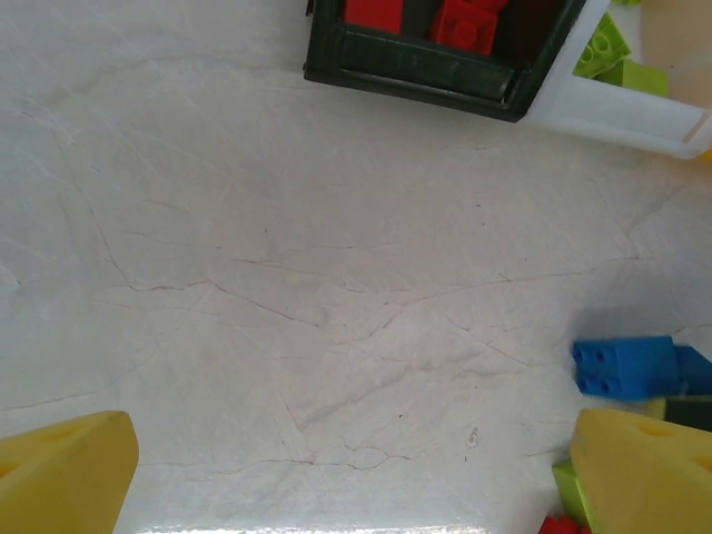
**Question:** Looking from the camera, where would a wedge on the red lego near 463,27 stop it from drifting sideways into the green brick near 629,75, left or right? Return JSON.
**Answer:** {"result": "right"}

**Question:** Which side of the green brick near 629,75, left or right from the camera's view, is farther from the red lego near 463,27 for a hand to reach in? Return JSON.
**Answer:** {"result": "right"}

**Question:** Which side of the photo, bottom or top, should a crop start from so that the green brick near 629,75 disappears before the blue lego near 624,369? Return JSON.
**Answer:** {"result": "top"}

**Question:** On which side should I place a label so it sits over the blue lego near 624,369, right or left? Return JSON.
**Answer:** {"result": "right"}

